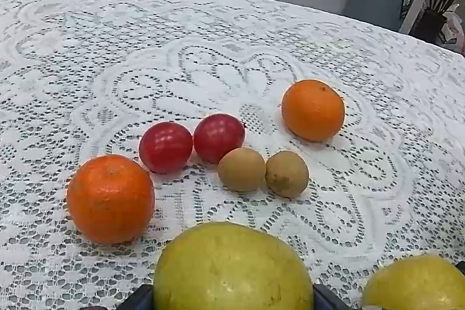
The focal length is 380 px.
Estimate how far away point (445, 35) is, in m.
1.676
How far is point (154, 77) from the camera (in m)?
0.291
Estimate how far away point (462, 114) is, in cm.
39.6
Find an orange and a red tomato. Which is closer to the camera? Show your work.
Orange: pixel (110, 195), depth ≈ 16.6 cm
Red tomato: pixel (167, 144), depth ≈ 21.3 cm
Depths: 16.6 < 21.3
Closer to the camera: orange
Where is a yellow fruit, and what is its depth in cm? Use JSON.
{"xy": [423, 285], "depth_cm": 14.4}
